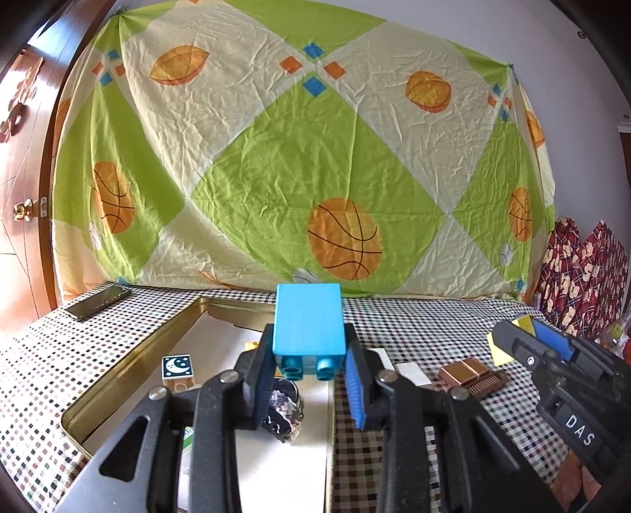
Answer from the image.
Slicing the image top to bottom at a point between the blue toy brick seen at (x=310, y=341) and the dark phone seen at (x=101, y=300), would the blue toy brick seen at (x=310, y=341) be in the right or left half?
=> Right
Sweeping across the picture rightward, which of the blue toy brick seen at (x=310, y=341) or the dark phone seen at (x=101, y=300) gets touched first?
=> The dark phone
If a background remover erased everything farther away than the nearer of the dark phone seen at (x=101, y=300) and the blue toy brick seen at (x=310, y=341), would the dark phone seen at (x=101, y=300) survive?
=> No
